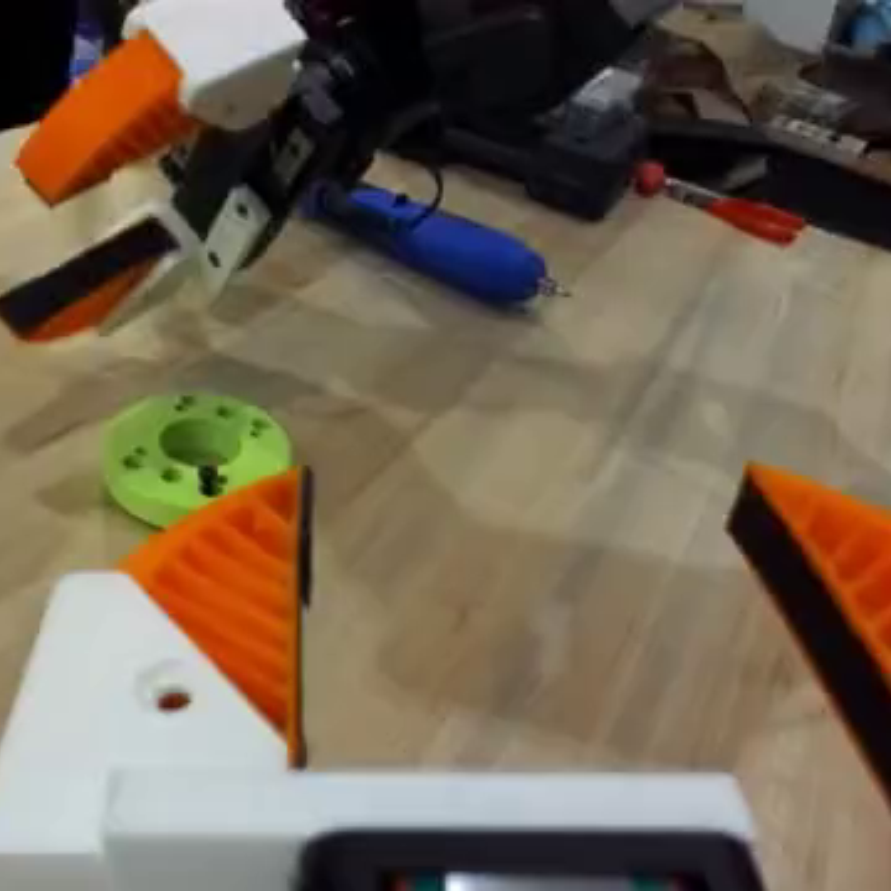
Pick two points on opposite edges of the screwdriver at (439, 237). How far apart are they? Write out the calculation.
Actual size: about 4.2 cm
Edge pixels: (423, 271), (450, 215)
Size in the image = sqrt((450 - 423)^2 + (271 - 215)^2) = 62 px
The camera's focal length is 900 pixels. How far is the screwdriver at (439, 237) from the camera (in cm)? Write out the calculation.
Depth = focal length * actual size / size in the image = 900 * 4.2 / 62 = 61.0 cm
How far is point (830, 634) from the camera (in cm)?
13.6
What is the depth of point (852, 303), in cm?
75.0
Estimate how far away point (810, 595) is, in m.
0.142
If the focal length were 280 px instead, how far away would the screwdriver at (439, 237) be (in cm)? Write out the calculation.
Depth = focal length * actual size / size in the image = 280 * 4.2 / 62 = 19.0 cm
